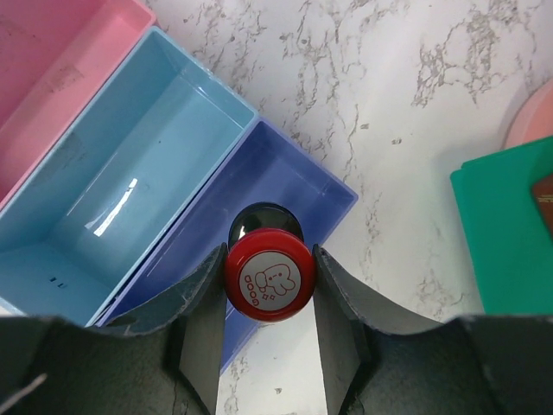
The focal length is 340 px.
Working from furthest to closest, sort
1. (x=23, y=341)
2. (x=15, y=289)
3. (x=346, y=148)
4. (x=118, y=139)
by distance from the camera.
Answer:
(x=346, y=148)
(x=118, y=139)
(x=15, y=289)
(x=23, y=341)

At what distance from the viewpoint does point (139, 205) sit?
0.821 ft

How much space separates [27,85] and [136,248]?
5.41 inches

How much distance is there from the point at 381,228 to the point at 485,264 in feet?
0.254

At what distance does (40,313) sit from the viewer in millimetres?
185

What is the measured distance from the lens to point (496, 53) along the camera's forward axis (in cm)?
27.3

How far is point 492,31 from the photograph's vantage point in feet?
0.891

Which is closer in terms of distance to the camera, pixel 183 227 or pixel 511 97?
pixel 183 227

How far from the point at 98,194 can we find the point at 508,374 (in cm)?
26.6

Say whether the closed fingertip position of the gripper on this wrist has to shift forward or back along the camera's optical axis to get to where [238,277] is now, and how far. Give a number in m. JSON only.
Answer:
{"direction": "back", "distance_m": 0.026}

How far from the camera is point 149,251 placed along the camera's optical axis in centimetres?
18.6

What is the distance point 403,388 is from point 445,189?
258mm

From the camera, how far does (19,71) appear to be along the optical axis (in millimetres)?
221

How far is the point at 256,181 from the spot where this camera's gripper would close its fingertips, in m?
0.117

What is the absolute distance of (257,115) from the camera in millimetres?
185

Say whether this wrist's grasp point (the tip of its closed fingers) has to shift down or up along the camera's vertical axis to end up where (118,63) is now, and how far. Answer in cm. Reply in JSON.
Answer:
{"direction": "up", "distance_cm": 9.7}

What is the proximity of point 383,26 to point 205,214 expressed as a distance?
7.97 inches

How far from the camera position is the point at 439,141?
0.273 meters

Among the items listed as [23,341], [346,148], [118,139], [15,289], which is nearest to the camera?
[23,341]

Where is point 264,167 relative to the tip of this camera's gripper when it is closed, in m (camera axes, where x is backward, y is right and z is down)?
(-0.108, -0.006, -0.052)

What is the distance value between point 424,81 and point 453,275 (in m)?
0.160

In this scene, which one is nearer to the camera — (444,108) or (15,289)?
(15,289)

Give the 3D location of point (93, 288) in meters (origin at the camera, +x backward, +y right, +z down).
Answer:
(-0.240, -0.130, 0.057)

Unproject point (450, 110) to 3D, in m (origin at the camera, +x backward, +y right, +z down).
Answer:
(-0.272, 0.143, -0.079)

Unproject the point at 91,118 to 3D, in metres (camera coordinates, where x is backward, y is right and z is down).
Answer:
(-0.185, -0.101, -0.050)

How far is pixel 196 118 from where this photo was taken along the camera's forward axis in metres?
0.250

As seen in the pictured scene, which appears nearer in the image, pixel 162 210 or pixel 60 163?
pixel 60 163
